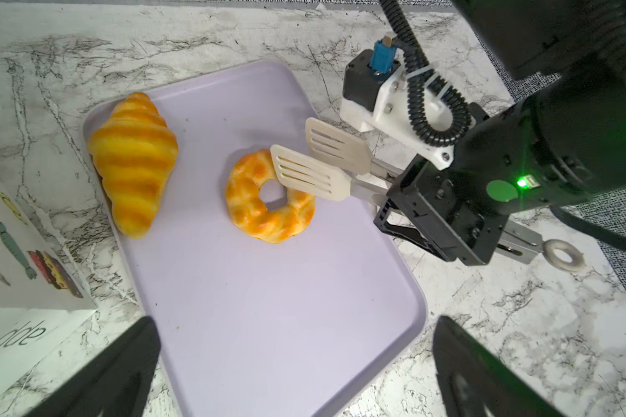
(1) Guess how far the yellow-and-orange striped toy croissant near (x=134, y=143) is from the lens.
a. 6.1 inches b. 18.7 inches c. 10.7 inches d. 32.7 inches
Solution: c.
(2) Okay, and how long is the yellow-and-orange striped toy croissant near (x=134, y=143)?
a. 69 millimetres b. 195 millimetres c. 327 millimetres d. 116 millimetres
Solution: d.
